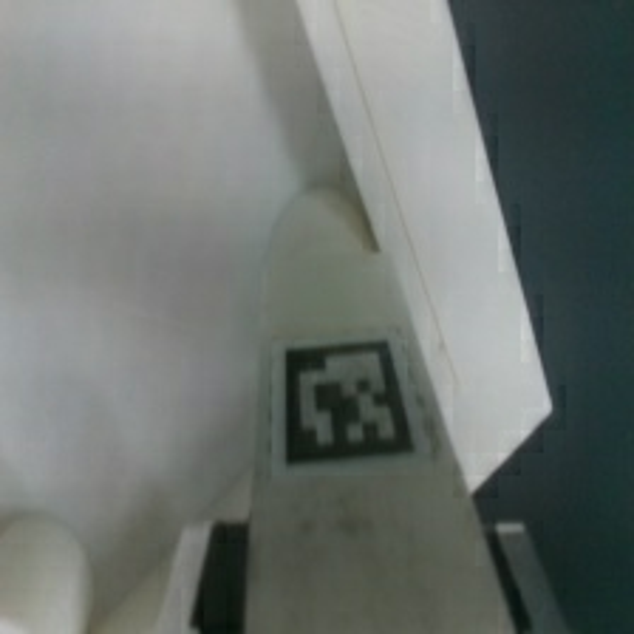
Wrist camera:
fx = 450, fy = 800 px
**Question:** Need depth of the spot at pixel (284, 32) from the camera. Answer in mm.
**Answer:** Roughly 120 mm.

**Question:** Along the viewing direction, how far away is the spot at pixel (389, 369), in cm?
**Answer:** Roughly 8.0 cm.

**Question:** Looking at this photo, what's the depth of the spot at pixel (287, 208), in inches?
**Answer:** Roughly 5.1 in.

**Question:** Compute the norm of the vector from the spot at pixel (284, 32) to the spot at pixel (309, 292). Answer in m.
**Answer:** Roughly 0.048 m.

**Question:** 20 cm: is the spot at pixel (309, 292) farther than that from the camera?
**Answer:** Nope.

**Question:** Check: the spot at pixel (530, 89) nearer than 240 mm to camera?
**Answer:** Yep.

